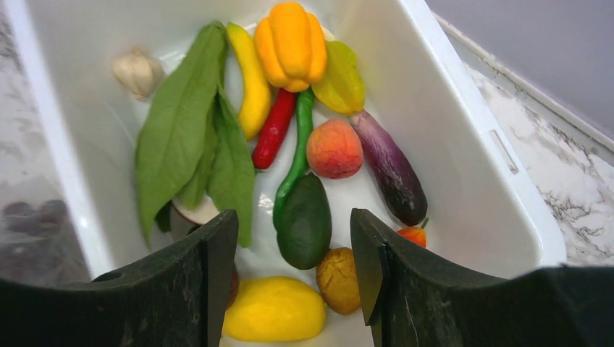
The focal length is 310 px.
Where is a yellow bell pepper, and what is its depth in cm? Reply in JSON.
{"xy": [288, 35], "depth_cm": 31.9}
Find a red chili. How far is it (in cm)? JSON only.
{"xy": [274, 131], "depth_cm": 36.0}
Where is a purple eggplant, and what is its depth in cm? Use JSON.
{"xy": [400, 186], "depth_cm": 34.5}
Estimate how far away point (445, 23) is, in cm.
44.4
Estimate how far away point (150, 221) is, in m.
0.27
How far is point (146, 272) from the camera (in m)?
0.07
